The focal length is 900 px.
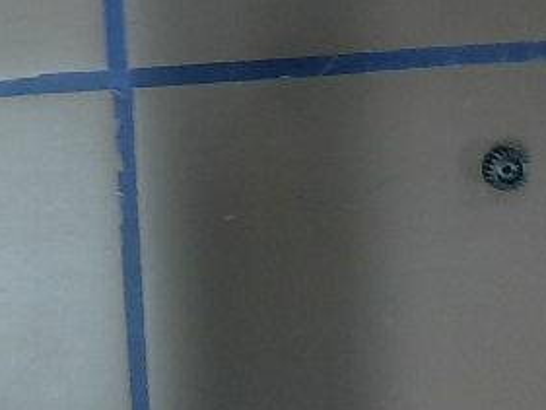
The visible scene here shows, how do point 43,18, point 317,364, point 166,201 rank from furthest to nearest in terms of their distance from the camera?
point 317,364 → point 166,201 → point 43,18

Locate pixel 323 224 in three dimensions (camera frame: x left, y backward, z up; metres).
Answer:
(-0.025, -0.470, -0.010)

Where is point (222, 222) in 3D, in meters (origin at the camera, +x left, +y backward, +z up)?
(0.026, -0.463, -0.009)

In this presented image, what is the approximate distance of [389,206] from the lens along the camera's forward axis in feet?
1.550

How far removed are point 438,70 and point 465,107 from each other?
2.4 cm

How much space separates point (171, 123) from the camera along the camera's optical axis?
1.470ft

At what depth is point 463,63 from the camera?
0.461m

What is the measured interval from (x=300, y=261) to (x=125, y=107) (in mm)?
120

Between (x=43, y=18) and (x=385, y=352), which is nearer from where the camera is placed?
(x=43, y=18)

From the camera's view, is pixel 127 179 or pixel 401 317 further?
pixel 401 317

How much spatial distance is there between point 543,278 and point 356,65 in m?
0.150

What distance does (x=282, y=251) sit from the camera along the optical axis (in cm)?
47.0

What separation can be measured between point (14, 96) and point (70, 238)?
7.8 centimetres

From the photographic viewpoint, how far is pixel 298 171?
462mm

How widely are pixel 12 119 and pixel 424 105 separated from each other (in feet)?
0.678

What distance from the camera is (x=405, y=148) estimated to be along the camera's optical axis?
467mm

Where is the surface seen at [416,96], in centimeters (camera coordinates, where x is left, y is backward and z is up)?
(-7.1, -46.2, 5.5)

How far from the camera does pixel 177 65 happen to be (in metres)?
0.442

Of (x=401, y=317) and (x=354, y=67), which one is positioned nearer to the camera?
(x=354, y=67)

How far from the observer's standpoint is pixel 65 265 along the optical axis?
0.457 metres

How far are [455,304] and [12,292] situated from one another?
0.230 meters

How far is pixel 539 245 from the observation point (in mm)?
487

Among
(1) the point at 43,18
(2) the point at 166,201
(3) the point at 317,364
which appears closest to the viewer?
(1) the point at 43,18
